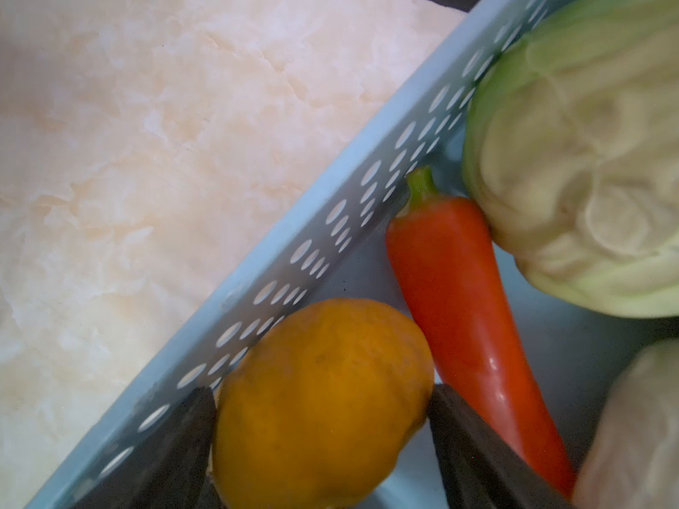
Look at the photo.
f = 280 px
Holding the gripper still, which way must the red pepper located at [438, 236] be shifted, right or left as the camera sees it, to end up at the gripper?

left

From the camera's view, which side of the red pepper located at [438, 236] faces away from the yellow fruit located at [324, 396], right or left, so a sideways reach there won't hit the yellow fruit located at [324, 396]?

right

